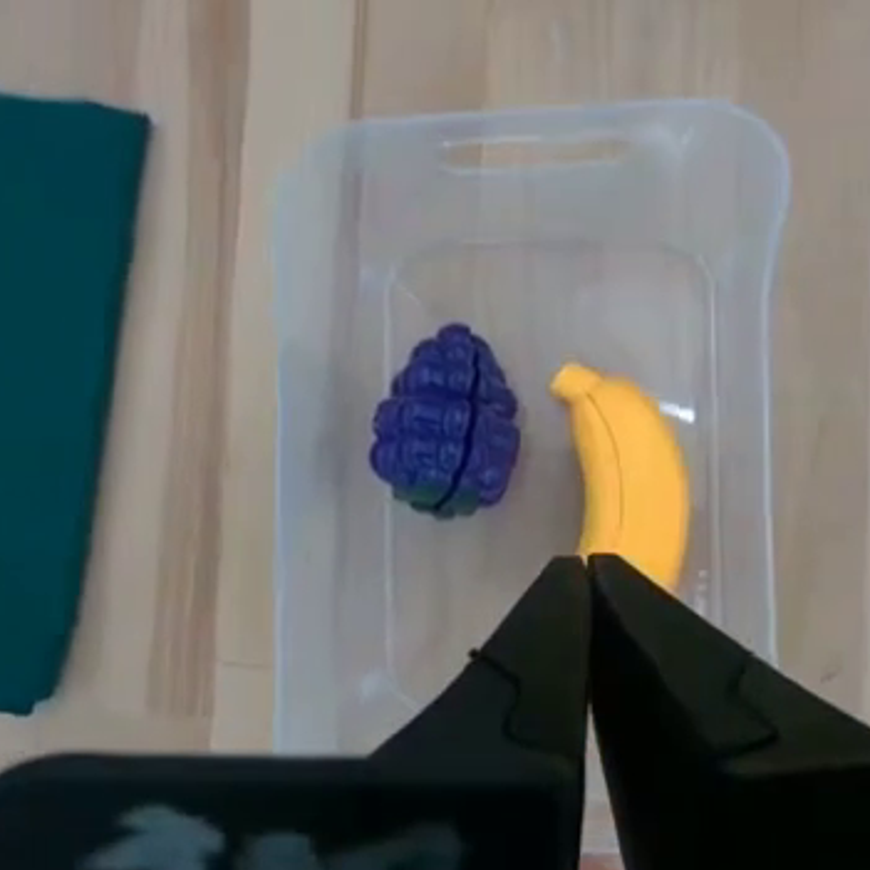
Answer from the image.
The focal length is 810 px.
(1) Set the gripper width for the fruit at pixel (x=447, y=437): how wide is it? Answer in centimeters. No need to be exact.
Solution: 4 cm
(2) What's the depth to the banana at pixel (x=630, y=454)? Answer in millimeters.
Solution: 251 mm
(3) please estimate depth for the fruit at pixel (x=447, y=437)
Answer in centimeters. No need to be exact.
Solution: 24 cm
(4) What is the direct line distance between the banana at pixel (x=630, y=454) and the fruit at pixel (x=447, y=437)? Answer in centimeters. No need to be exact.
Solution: 6 cm
